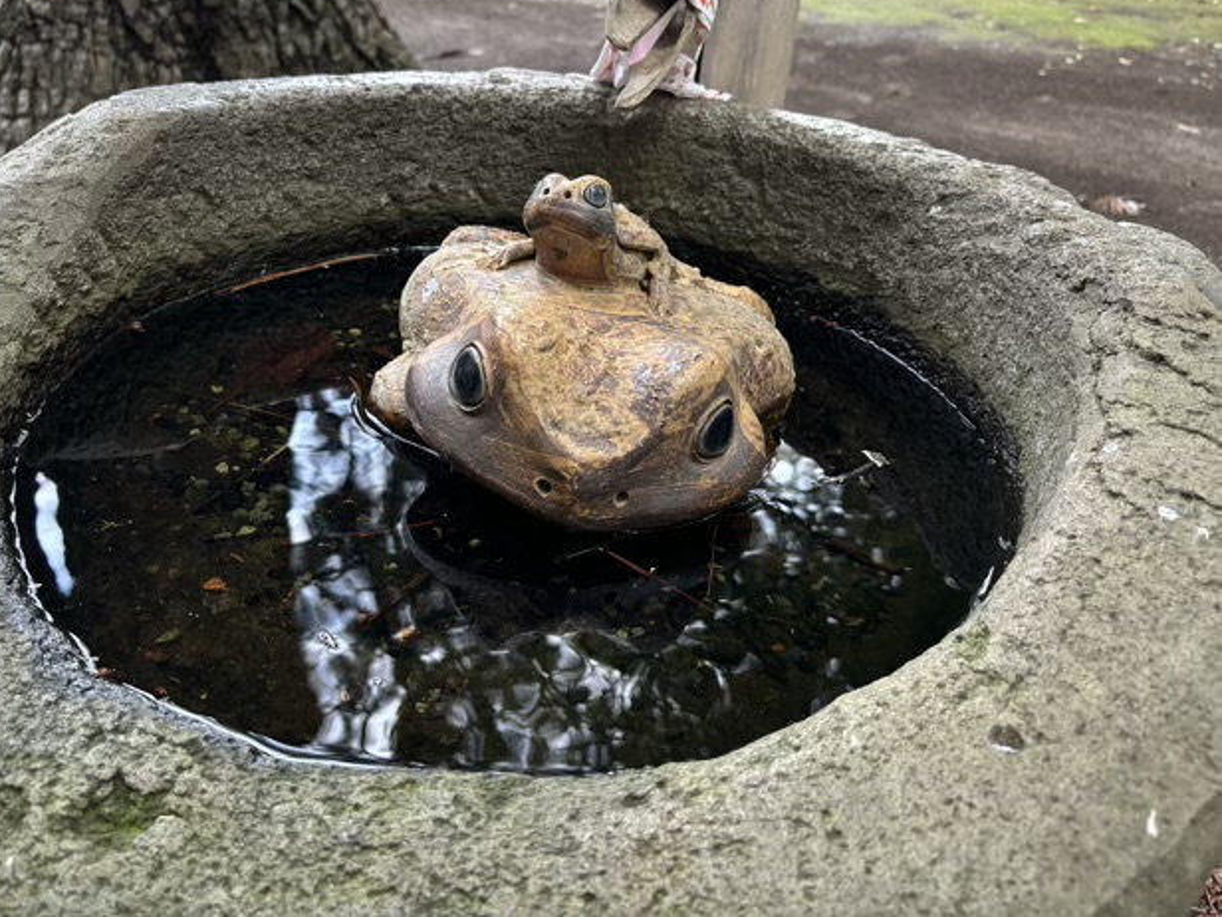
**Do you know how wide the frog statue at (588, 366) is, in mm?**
180

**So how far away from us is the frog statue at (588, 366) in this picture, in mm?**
830

